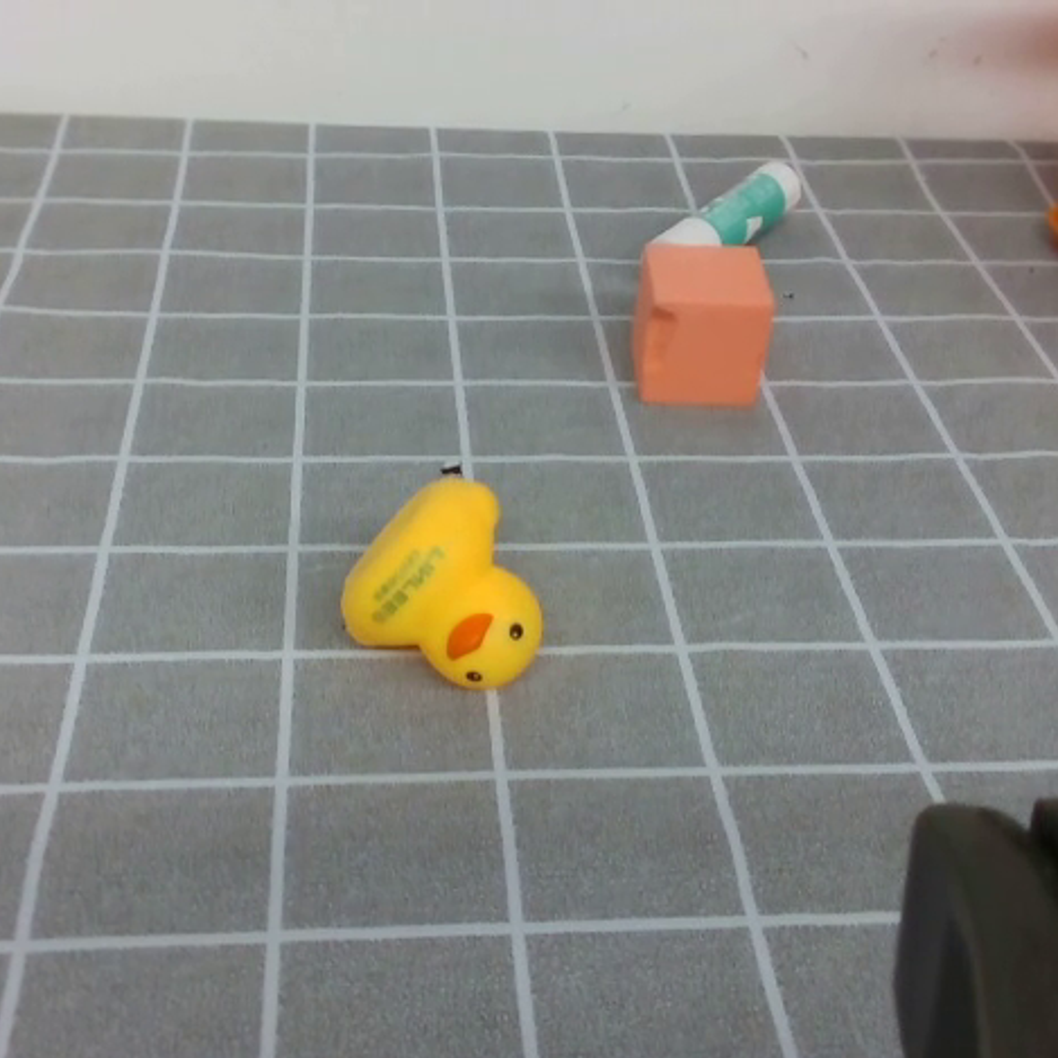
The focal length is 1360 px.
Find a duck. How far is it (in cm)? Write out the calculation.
Location: (441, 596)
Edges: (373, 543), (543, 616)
Size in the image = sqrt((543 - 373)^2 + (616 - 543)^2) = 185 px
True size: about 4.6 cm
Distance from the camera = focal length * true size / size in the image = 1360 * 4.6 / 185 = 33.8 cm
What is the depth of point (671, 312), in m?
0.411
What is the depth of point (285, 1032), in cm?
26.7
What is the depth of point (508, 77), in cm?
57.7
